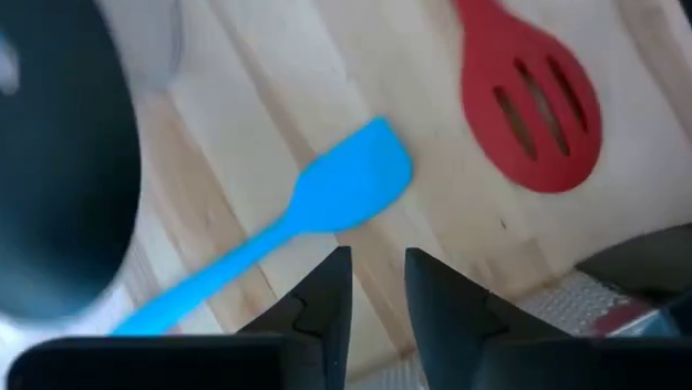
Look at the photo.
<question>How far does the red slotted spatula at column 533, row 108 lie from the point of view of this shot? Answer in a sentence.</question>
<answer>In this image, the depth of the red slotted spatula at column 533, row 108 is roughly 15.8cm.</answer>
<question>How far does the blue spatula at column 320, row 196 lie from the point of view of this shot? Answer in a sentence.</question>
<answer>In this image, the depth of the blue spatula at column 320, row 196 is roughly 18.5cm.</answer>
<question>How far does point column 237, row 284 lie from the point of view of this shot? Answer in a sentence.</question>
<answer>In this image, the depth of point column 237, row 284 is roughly 19.9cm.</answer>
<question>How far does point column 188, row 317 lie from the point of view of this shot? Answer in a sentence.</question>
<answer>In this image, the depth of point column 188, row 317 is roughly 20.6cm.</answer>
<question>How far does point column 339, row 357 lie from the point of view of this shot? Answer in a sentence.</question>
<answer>In this image, the depth of point column 339, row 357 is roughly 7.6cm.</answer>
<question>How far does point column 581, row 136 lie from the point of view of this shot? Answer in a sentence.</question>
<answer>In this image, the depth of point column 581, row 136 is roughly 15.8cm.</answer>
